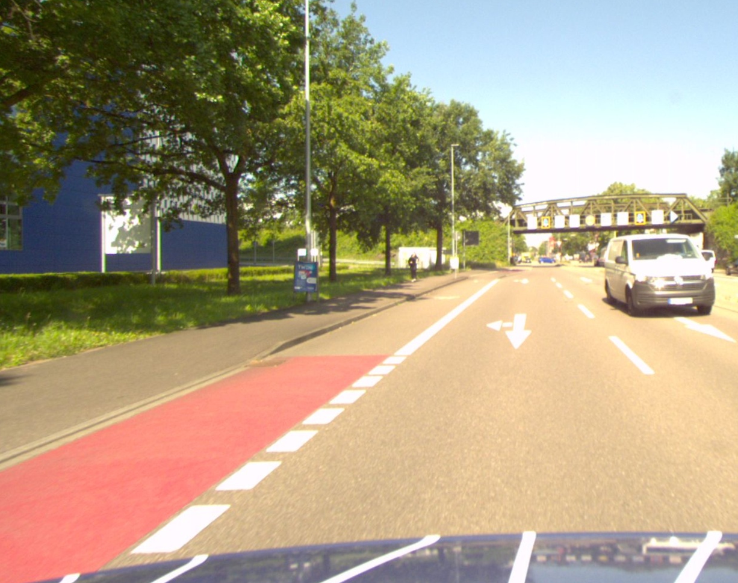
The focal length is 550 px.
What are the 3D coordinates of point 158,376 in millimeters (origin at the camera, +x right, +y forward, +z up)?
(-2697, 8909, -1158)

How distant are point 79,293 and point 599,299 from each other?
18.0 m

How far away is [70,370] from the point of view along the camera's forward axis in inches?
364

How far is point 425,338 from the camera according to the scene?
1112cm

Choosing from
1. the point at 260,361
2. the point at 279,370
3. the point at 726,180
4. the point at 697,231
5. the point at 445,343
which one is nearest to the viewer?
the point at 279,370

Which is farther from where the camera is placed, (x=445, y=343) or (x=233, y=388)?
(x=445, y=343)

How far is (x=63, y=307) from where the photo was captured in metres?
19.7

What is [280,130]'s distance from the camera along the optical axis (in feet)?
61.5

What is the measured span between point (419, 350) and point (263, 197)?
19.8 m

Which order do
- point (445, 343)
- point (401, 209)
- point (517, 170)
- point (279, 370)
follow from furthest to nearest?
point (517, 170)
point (401, 209)
point (445, 343)
point (279, 370)

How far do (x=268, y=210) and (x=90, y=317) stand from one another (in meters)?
18.0

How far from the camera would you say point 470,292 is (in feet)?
75.4

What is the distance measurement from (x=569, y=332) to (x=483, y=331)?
1.87 meters

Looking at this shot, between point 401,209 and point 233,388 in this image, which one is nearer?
point 233,388

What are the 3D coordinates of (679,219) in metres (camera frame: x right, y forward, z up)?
(34.38, 53.99, 7.86)

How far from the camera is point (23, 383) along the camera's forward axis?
28.0ft

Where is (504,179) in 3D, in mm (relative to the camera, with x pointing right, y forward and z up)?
(11337, 43998, 9271)

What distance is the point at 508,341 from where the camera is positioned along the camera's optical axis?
10.1 meters

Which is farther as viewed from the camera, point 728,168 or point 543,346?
point 728,168

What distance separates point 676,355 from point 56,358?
9133 millimetres

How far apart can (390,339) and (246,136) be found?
1051 centimetres

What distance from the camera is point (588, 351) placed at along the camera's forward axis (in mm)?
8472

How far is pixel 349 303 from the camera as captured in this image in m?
18.6
